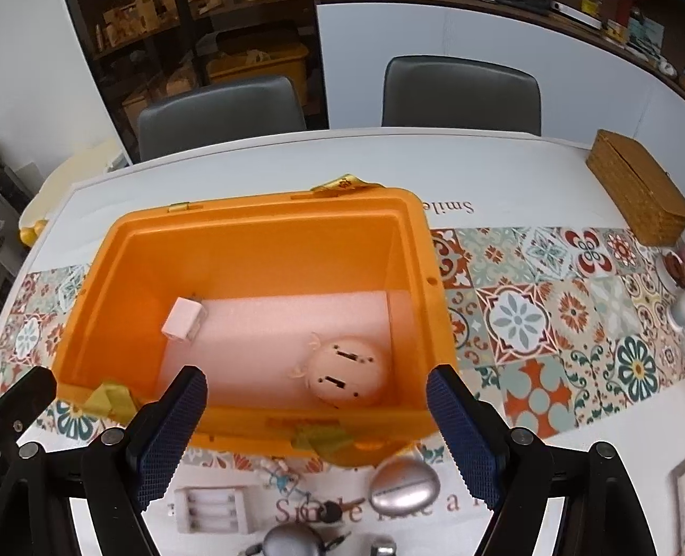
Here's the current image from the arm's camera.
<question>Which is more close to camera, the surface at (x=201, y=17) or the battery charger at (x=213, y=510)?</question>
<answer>The battery charger at (x=213, y=510)</answer>
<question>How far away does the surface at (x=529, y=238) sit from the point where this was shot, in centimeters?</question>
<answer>42.6 centimetres</answer>
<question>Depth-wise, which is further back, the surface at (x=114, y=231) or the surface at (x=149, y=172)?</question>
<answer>The surface at (x=149, y=172)</answer>
